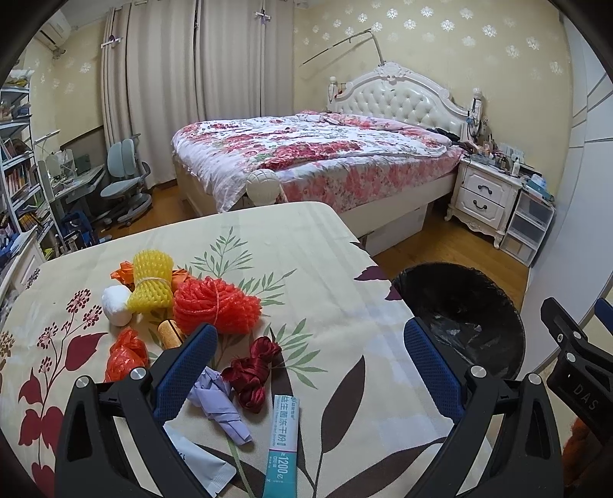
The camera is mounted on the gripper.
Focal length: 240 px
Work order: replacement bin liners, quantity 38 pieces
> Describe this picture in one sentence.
Black gripper fingers reach over a table holding a small pile of colourful netting, crumpled bags and packets, with a bin beside it and a bed behind.
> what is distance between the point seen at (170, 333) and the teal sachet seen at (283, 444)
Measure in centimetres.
Around 13.5 cm, point to point.
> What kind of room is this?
It looks like a bedroom that also has a desk and shelves in it.
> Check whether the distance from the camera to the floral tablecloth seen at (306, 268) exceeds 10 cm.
yes
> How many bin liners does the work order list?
38 pieces
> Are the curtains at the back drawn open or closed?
The curtains are drawn closed.
